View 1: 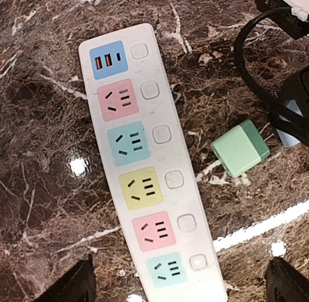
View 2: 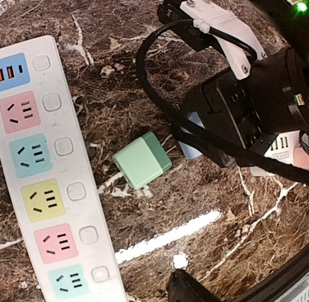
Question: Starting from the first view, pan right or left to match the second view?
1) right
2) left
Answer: 1

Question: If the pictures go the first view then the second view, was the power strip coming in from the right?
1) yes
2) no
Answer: 1

